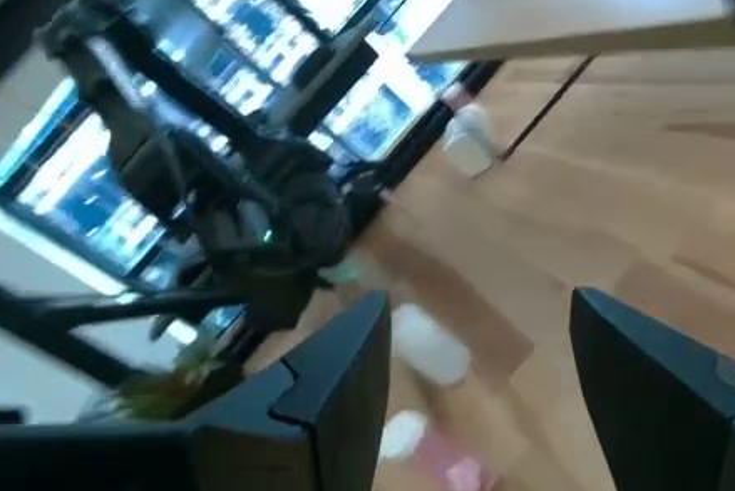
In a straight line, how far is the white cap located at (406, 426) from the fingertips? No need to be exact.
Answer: around 21 cm
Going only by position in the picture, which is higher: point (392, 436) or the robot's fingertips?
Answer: the robot's fingertips
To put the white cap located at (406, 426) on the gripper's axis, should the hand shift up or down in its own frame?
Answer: down
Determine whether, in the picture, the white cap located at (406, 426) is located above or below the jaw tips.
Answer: below
